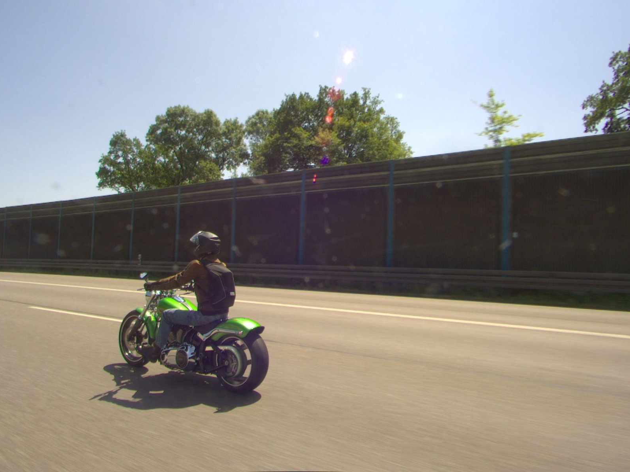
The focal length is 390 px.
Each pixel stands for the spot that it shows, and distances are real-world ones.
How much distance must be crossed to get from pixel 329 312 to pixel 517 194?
8.20 m

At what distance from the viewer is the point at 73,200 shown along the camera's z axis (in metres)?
26.3

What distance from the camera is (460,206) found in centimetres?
1421

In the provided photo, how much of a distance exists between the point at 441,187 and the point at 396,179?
1.73 metres

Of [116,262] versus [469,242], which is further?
[116,262]

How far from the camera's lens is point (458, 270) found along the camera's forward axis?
14.1m

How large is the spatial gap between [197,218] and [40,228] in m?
16.1

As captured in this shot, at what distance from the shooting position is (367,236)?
15773mm

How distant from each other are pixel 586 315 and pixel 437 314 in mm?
3585

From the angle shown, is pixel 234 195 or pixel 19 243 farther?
pixel 19 243

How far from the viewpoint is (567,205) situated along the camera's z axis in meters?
12.7

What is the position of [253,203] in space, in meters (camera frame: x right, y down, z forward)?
(-2.98, -1.53, 18.65)

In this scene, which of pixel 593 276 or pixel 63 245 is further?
pixel 63 245

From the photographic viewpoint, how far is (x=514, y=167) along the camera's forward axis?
13531 millimetres

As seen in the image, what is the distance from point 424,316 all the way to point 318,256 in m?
8.25

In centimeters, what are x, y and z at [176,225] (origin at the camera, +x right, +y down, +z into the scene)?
(-778, -55, 2126)

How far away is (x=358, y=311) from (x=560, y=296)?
21.2ft

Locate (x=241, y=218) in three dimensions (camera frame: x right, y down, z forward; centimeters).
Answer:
(-363, -85, 1895)

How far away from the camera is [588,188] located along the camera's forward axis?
1246 centimetres

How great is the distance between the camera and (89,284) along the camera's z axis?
1614cm

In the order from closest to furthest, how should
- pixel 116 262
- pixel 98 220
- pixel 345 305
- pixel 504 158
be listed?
pixel 345 305, pixel 504 158, pixel 116 262, pixel 98 220

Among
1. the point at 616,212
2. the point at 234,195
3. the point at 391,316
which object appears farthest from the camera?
the point at 234,195

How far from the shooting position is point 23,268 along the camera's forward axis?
25.6 meters
